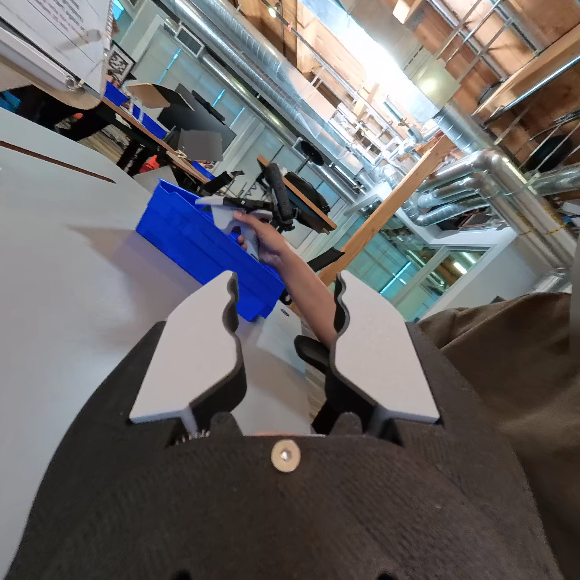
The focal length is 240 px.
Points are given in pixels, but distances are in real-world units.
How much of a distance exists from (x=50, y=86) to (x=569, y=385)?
617mm

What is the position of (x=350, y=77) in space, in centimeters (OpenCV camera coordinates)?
(96.3, -339.9, 388.7)

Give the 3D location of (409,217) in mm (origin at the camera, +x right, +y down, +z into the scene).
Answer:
(2010, -1225, 4084)

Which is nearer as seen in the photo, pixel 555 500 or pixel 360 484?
pixel 360 484

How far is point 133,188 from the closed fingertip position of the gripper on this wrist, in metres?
0.70

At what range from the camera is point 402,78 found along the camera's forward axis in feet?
7.23

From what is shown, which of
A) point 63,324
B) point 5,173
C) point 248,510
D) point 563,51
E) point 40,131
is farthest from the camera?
point 563,51

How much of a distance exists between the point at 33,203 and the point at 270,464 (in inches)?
16.24

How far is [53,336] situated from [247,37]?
576.9 cm

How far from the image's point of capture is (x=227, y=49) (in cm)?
458.8

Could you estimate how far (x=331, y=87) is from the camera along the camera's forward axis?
14.276 feet

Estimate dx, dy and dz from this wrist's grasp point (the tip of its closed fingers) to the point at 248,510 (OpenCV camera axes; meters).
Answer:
(-0.006, 0.048, -0.102)

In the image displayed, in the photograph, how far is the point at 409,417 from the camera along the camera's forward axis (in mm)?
61

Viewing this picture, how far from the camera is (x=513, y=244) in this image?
274.7 centimetres

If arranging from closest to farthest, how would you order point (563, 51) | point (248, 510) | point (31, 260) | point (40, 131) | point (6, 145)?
point (248, 510)
point (31, 260)
point (6, 145)
point (40, 131)
point (563, 51)

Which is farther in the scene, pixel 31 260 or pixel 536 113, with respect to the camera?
pixel 536 113

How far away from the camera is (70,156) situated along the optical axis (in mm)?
510

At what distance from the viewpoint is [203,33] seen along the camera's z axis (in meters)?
4.63

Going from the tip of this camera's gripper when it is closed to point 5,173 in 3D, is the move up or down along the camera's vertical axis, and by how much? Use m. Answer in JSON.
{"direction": "up", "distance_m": 0.135}

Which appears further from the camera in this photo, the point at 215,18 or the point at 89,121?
the point at 215,18

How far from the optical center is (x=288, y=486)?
46 millimetres

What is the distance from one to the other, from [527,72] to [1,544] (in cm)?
339.0

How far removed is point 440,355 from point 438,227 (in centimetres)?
512.9

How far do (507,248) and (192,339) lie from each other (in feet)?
12.11

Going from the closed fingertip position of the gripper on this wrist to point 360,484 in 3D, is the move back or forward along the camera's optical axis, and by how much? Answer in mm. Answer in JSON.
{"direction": "back", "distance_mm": 98}

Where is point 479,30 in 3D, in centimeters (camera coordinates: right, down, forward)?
(177.4, -243.2, 228.2)

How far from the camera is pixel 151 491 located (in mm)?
45
